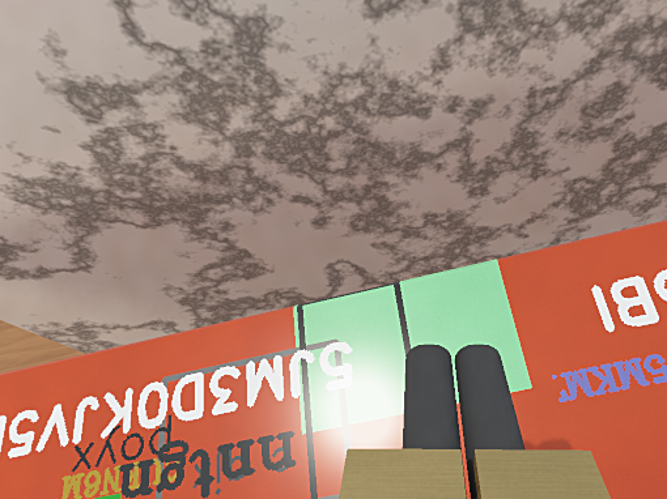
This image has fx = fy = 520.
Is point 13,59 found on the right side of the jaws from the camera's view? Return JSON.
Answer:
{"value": false}
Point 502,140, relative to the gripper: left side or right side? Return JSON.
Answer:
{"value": "right"}
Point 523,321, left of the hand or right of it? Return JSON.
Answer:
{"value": "right"}
